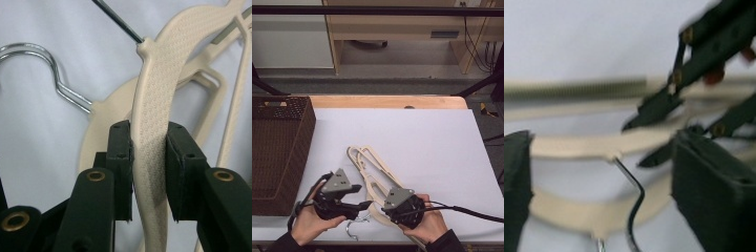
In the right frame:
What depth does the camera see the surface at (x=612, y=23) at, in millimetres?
Somewhere near 329 mm.
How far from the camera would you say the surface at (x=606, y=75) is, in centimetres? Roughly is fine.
It's about 28 cm away.
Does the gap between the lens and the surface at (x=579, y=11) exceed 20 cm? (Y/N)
Y.
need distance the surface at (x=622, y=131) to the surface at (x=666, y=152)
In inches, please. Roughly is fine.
Somewhere around 1 in.
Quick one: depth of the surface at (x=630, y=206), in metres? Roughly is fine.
The camera is 0.21 m from the surface at (x=630, y=206).
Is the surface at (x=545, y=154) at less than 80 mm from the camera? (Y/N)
N.
